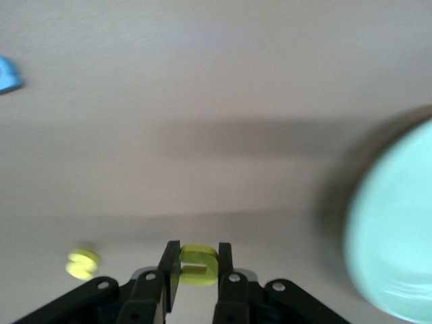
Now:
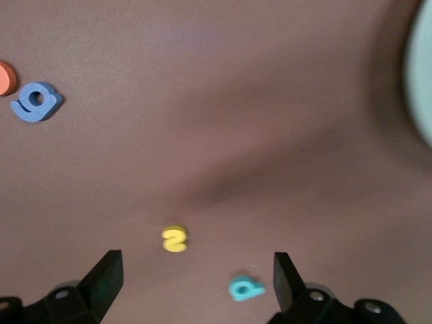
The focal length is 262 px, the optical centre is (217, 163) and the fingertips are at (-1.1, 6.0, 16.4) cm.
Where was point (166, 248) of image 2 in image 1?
[67, 269]
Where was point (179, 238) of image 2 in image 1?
[86, 266]
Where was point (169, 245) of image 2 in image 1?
[72, 268]
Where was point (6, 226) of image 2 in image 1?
out of view
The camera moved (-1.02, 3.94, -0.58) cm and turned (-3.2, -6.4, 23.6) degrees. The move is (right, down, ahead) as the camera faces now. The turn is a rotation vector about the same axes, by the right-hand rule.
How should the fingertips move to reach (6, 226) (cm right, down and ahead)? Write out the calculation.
In image 1: out of view, so can't triangulate
Estimated depth ≈ 24.0 cm
Right of the camera ≈ -19.6 cm
Down from the camera ≈ 5.9 cm
From the fingertips = (right, down, depth) − fingertips = (-19.6, 5.9, 24.0) − (-1.1, 6.0, 16.4) = (-18.5, -0.1, 7.6) cm
Between the fingers? no
